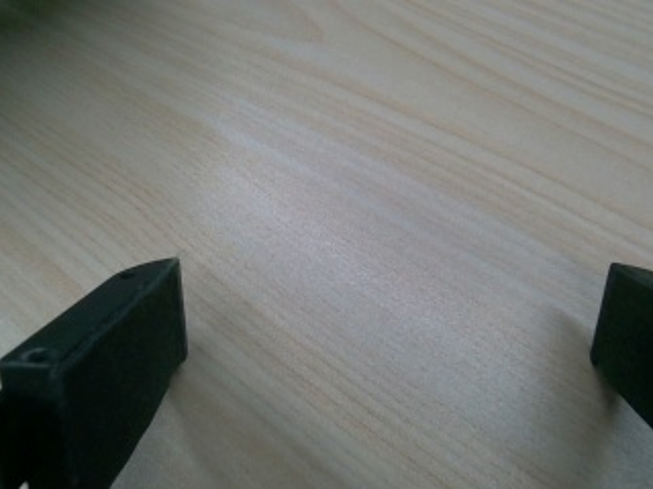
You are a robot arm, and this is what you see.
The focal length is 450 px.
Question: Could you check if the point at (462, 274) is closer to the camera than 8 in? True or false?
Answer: True

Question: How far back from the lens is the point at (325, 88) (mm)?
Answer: 137 mm

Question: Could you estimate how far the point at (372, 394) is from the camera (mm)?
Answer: 95 mm

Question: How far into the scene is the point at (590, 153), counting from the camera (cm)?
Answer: 12.2 cm

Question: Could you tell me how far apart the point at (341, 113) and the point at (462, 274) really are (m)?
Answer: 0.060 m

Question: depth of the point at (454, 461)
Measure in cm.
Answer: 8.8 cm

